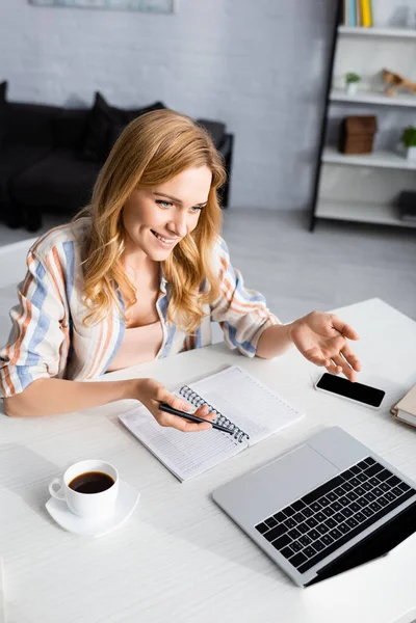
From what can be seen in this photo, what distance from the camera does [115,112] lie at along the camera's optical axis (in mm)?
3656

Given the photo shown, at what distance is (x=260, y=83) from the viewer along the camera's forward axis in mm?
3773

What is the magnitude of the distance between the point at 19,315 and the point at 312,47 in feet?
9.84

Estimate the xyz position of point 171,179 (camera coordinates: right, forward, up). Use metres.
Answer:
(-0.07, 1.19, 0.25)

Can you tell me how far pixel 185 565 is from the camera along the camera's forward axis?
938mm

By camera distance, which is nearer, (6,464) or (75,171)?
(6,464)

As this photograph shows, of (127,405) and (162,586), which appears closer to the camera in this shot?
(162,586)

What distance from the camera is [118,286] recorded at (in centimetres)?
133

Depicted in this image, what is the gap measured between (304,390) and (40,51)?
333 centimetres

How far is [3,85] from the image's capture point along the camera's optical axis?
375 cm

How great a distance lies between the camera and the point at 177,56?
12.3 ft

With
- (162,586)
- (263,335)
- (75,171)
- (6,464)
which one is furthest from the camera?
(75,171)

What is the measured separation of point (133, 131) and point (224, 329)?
0.51 metres

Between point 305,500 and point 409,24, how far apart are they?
127 inches

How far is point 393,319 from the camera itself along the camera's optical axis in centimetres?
160

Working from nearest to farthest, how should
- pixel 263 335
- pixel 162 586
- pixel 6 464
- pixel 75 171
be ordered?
pixel 162 586, pixel 6 464, pixel 263 335, pixel 75 171

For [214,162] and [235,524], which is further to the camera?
[214,162]

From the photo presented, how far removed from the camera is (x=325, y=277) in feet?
11.0

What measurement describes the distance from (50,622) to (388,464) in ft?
2.06

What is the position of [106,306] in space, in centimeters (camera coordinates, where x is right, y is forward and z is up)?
(-21, 130, 1)

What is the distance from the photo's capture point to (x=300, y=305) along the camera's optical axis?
3059 mm

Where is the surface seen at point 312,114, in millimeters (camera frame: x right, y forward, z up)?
(632, 3820, 1192)

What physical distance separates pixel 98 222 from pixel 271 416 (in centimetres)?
52
